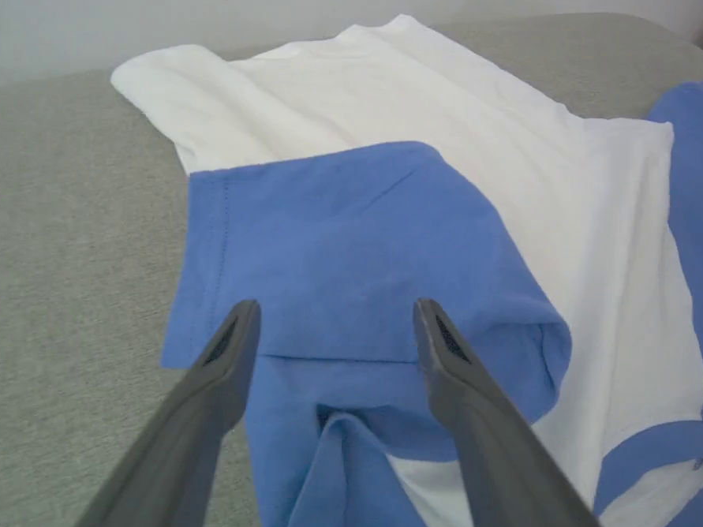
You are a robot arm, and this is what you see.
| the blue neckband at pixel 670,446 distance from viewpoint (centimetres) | 16.6 |
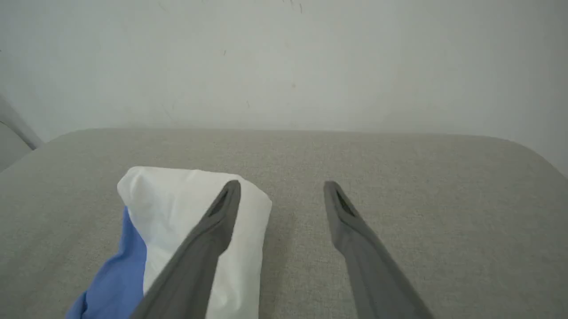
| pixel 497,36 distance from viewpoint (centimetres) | 37.7 |
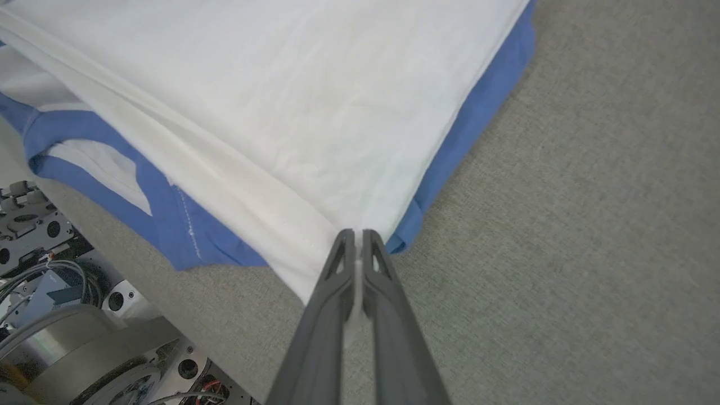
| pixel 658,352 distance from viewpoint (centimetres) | 12.1 |
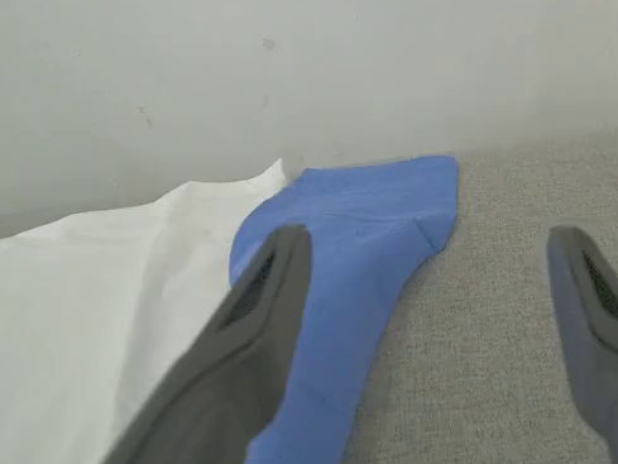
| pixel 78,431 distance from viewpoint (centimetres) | 27.4 |
